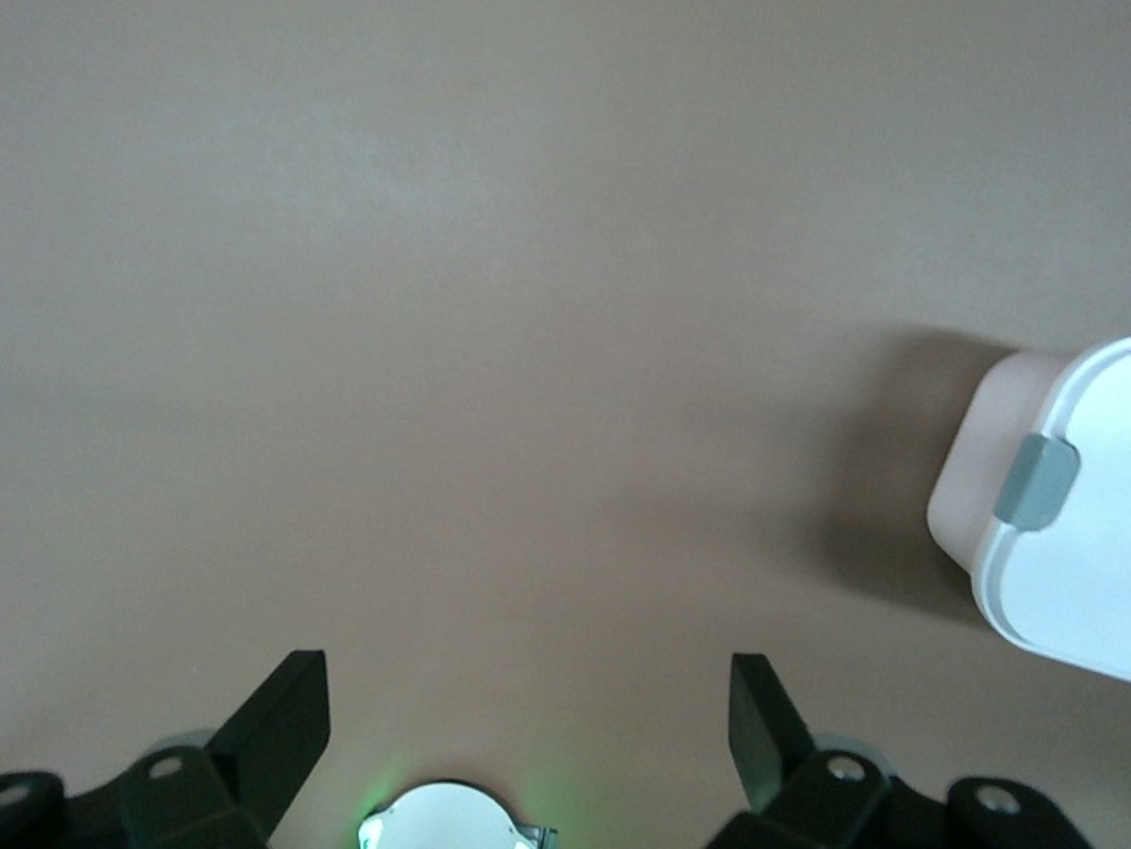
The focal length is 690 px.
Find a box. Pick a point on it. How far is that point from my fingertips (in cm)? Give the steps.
Where the fingertips would meet: at (527, 691), depth ≈ 16.4 cm
Box: at (1043, 513), depth ≈ 46.7 cm
Ahead = object depth - fingertip depth = 46.7 - 16.4 = 30.3 cm
Right of the fingertips ≈ 33.6 cm
Down from the fingertips ≈ -0.6 cm
Distance = sqrt(ahead^2 + right^2 + down^2) = sqrt(30.3^2 + 33.6^2 + (-0.6)^2) = 45.2 cm
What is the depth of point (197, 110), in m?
0.572
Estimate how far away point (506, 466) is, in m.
0.632
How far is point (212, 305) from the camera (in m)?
0.606
